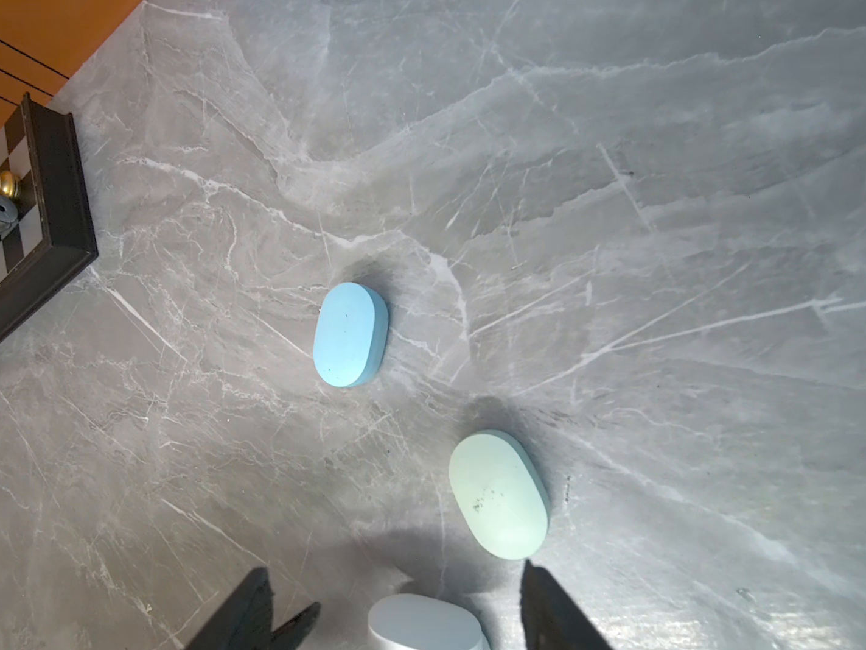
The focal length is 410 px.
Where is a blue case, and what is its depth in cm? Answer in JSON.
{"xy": [356, 318], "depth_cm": 24.1}
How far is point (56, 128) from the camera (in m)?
0.410
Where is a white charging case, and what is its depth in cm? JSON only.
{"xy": [429, 635], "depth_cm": 20.0}
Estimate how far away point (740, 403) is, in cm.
18.1
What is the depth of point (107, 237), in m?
0.395
